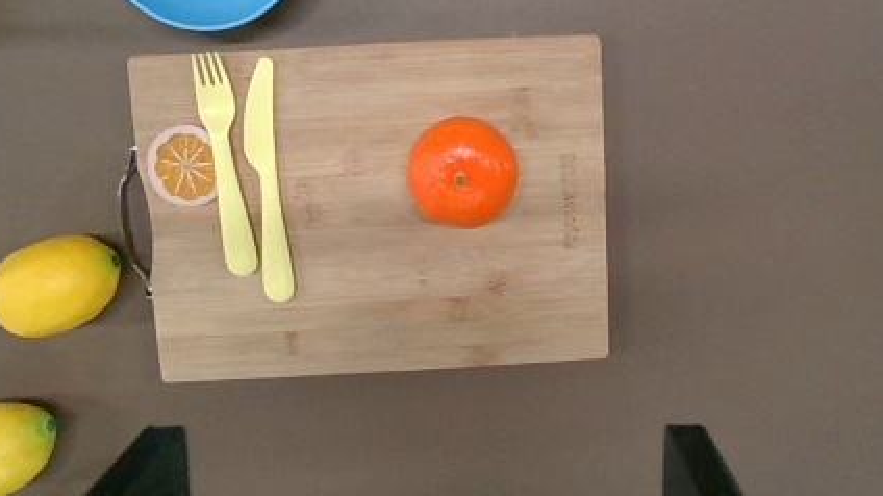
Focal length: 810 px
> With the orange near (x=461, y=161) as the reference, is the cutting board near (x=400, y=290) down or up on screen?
down
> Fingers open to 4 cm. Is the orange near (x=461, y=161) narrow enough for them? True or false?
false
